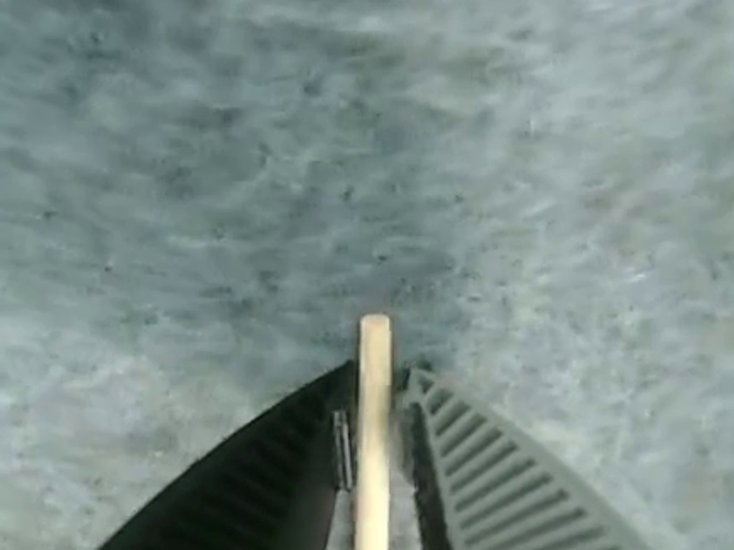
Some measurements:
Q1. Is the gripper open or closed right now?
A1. It is closed around a thin wooden stick.

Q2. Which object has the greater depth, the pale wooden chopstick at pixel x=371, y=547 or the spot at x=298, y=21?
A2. the pale wooden chopstick at pixel x=371, y=547

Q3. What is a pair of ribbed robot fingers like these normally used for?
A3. Grasping and holding objects

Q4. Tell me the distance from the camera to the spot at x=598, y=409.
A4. around 12 cm

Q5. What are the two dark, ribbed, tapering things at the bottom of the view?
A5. The gripper's fingers

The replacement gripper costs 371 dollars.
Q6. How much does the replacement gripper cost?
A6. 371 dollars

